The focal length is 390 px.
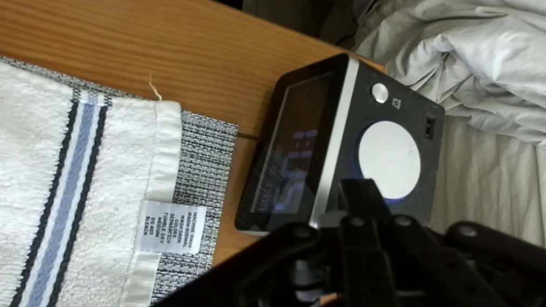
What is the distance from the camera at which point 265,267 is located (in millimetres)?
103

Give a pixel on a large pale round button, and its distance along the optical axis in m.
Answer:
(389, 160), 0.193 m

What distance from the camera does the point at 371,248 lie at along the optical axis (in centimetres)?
10.6

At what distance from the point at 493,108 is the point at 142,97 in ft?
1.334

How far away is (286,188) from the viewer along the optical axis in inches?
7.77

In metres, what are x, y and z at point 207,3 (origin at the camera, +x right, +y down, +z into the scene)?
(-0.040, -0.092, 0.245)

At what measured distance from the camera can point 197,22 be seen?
0.786ft

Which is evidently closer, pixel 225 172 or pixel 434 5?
pixel 225 172

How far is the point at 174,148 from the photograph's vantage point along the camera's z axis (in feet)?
0.705

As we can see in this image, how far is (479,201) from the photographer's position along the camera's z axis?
478mm

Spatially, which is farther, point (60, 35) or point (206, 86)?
point (206, 86)

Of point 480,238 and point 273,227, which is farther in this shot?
point 273,227

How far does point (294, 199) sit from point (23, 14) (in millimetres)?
162

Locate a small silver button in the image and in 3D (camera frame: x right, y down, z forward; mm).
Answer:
[379,92], at (54, -31, 200)

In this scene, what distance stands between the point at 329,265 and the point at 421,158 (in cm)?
10.6

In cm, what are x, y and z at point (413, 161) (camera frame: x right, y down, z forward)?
(7.2, 0.4, 19.9)

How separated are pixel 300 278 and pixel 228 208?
0.113 meters

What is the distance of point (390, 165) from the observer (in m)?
0.192

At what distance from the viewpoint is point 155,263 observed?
20.2 cm
